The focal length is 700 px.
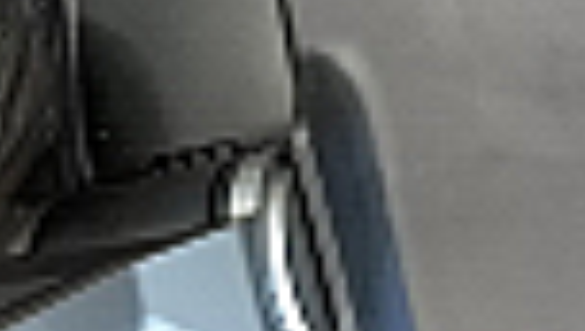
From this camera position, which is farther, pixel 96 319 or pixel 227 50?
pixel 227 50

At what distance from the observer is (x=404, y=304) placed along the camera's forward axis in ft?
1.30

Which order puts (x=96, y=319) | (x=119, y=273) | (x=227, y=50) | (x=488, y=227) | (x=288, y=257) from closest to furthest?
(x=96, y=319) < (x=119, y=273) < (x=288, y=257) < (x=488, y=227) < (x=227, y=50)

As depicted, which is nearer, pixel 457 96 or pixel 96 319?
pixel 96 319

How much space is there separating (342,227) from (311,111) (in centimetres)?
6.7

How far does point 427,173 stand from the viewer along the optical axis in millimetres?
391

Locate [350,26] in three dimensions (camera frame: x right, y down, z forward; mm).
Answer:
(33, -81, 403)

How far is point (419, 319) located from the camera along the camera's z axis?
0.39 m

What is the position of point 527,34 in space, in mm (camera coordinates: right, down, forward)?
(124, -70, 377)

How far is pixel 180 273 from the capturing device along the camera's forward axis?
0.31 m

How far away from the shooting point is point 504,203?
381 millimetres

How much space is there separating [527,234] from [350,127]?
0.361 feet

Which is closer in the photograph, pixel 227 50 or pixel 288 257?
pixel 288 257

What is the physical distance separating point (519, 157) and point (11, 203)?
0.28 metres

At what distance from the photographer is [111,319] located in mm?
261

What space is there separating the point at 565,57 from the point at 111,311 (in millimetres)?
263

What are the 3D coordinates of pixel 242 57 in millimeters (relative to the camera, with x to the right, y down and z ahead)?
(-33, -72, 458)

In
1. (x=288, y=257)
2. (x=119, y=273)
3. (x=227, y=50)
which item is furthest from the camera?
(x=227, y=50)

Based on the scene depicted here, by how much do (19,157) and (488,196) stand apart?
0.26 metres

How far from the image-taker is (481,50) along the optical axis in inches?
15.11

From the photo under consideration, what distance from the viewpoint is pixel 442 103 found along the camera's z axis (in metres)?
0.39

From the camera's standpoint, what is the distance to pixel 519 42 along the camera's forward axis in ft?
1.24

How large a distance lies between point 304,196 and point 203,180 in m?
0.06
